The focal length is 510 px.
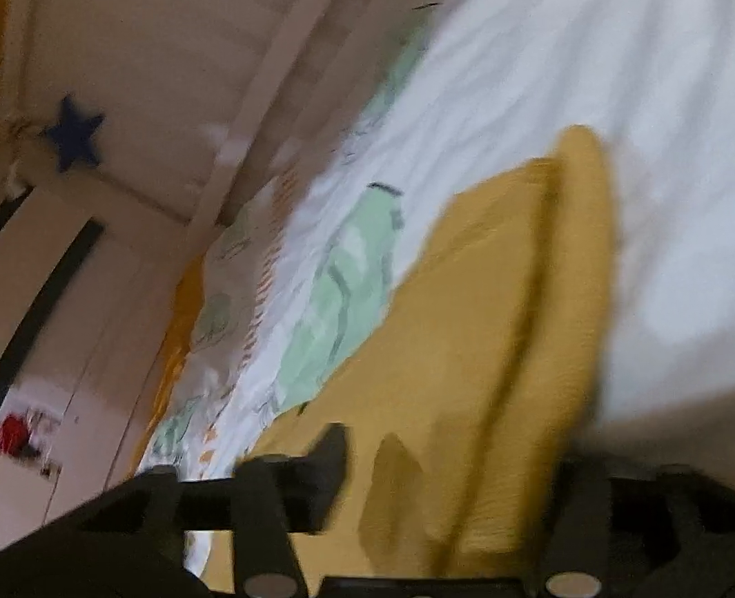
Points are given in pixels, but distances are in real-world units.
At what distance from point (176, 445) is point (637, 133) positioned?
0.884 metres

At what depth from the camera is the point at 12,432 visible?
1.049 meters

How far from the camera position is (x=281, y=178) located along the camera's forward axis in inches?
44.14

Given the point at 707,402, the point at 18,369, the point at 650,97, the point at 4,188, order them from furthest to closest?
the point at 4,188, the point at 18,369, the point at 650,97, the point at 707,402

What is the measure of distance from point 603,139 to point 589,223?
0.157ft

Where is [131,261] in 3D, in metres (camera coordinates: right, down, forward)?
(-0.688, -0.112, 1.382)

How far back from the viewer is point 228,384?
2.766 ft

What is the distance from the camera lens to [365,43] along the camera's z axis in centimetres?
97.3

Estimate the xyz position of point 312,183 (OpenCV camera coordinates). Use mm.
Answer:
(-102, -209, 915)

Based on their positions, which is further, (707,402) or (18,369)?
(18,369)

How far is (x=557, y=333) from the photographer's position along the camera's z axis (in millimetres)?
116

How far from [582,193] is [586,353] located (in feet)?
0.187

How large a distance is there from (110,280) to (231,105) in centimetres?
58.1

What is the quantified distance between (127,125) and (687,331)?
1.496 meters

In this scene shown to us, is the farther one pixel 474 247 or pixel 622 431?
pixel 474 247

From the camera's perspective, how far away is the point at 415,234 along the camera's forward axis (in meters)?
0.303

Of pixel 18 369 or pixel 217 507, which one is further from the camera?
pixel 18 369

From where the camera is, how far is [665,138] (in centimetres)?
12.7

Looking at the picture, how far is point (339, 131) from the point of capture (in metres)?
0.893

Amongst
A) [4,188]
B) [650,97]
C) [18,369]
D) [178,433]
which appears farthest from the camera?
[4,188]

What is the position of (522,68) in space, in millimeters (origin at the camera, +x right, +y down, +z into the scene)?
(84, -130, 259)

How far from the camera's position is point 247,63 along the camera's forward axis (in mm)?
1106

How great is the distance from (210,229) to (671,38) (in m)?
1.441
